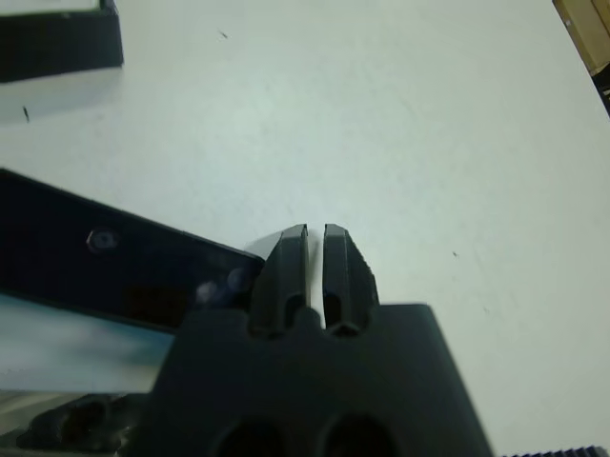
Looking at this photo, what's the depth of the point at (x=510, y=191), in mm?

200 mm

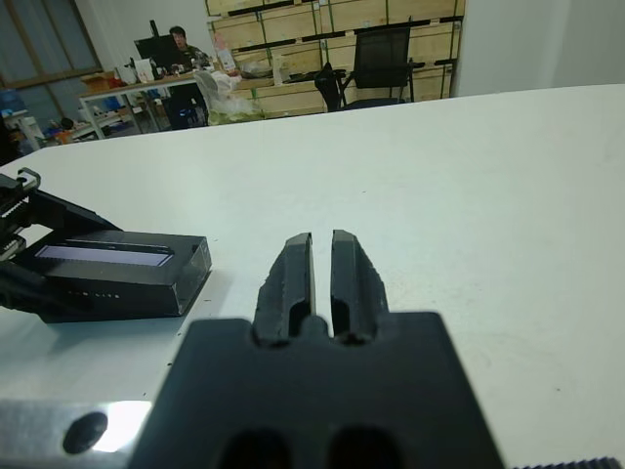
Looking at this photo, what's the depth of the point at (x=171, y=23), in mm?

3333 mm

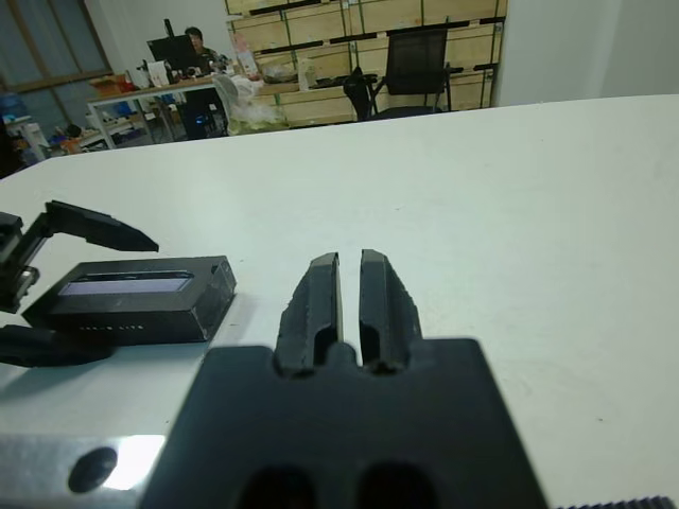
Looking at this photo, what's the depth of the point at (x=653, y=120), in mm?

433 mm

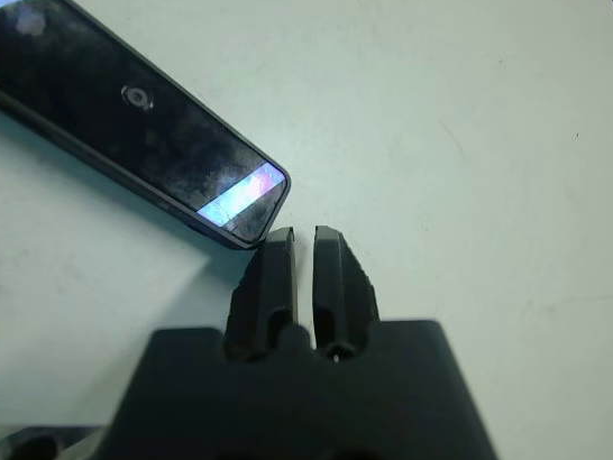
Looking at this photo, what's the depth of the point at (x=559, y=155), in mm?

243 mm

